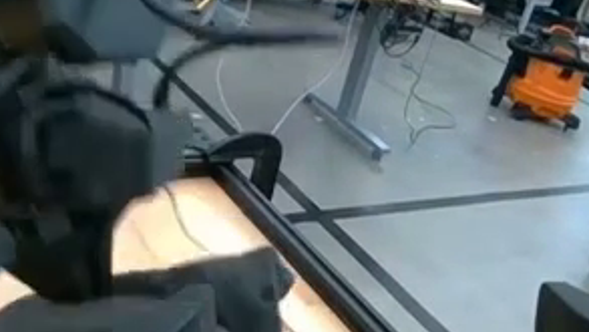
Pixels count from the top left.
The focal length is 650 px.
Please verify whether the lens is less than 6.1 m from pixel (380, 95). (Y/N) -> Y
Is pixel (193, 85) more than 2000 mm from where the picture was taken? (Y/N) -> Y
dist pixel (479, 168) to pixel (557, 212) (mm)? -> 474 mm
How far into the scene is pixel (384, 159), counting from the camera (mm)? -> 3155 mm
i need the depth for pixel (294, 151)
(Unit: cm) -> 296.5 cm
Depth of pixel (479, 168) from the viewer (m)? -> 3.388 m
